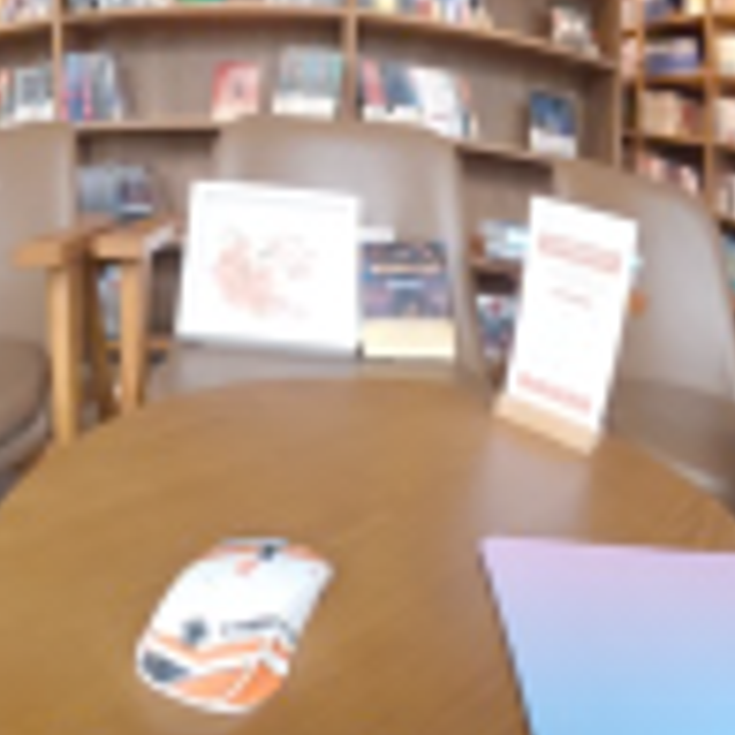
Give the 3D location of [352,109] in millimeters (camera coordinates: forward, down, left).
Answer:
(1902, -784, 11)

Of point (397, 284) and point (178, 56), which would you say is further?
point (178, 56)

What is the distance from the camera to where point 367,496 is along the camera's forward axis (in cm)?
46.3

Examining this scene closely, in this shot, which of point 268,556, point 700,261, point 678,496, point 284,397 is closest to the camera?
point 268,556

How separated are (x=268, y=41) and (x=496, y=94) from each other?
0.763 meters

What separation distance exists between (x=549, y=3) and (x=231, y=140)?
1.528 m

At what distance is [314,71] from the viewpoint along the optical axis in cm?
183.2

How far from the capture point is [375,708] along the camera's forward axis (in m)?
0.279

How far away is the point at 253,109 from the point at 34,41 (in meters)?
0.774

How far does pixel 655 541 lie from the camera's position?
458 mm

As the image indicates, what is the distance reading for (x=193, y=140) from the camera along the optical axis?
2.070 m

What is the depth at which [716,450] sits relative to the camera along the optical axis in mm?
922

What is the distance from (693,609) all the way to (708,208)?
1.180m

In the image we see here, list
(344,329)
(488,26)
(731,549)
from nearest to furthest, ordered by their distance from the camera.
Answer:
(731,549), (344,329), (488,26)

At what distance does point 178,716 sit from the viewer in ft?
0.837

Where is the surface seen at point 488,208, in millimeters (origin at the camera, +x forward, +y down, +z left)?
(2271, -569, -438)

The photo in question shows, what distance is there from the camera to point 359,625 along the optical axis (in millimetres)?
335

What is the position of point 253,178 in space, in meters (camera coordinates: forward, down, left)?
(1.141, -0.343, 0.185)

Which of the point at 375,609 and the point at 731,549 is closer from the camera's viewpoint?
the point at 375,609

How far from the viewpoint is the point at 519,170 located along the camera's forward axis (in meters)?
2.239

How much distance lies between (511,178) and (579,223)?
5.901 feet

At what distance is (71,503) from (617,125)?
204.8cm

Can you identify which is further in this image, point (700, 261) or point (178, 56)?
point (178, 56)
